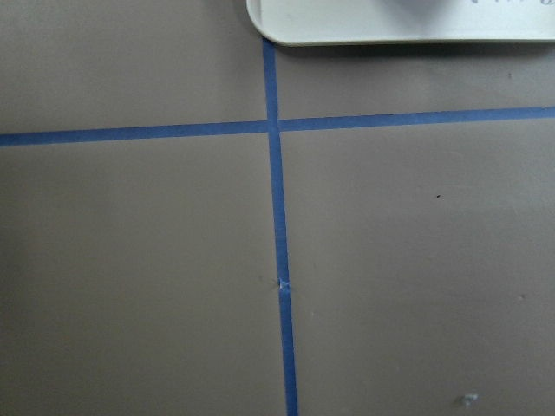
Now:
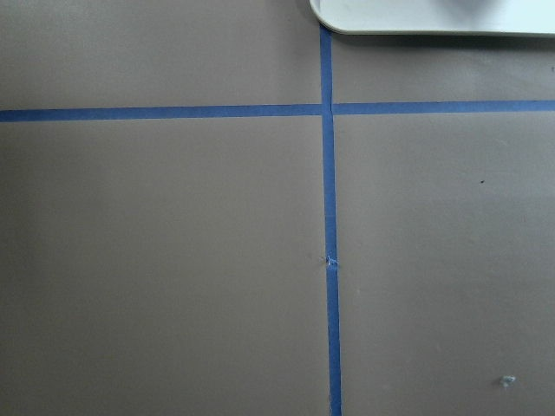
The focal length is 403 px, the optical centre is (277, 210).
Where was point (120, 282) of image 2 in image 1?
[63, 314]
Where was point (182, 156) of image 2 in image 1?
[122, 180]
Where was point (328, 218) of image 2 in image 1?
[278, 240]
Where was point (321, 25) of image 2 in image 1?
[263, 37]
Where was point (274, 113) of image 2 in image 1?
[218, 132]
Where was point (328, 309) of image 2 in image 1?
[281, 334]
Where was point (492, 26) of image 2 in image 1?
[445, 33]
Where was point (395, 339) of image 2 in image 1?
[351, 361]
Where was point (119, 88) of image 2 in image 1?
[52, 111]
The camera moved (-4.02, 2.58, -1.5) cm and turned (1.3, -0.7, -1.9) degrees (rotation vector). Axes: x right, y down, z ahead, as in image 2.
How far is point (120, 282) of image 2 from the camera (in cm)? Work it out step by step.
Match in image 1: (63, 314)
Lens distortion: small
Corrected for the turn = (63, 314) rotated by (-1.3, 0.7, 1.9) degrees = (65, 316)
Disparity in x = 65 - 120 = -55 px
Pixels from centre = 65 - 277 = -212 px
Depth = (focal length * move right - pixels from centre * move ahead) / disparity = (403 * (-4.02) - (-212) * (-1.5)) / (-55) = (-1620.06 - 318) / (-55) = -1938.06 / (-55) = 35.2 cm
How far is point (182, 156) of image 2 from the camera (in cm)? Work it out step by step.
Match in image 1: (122, 180)
Lens distortion: small
Corrected for the turn = (122, 180) rotated by (-1.3, 0.7, 1.9) degrees = (129, 184)
Disparity in x = 129 - 182 = -53 px
Pixels from centre = 129 - 277 = -148 px
Depth = (focal length * move right - pixels from centre * move ahead) / disparity = (403 * (-4.02) - (-148) * (-1.5)) / (-53) = (-1620.06 - 222) / (-53) = -1842.06 / (-53) = 34.8 cm
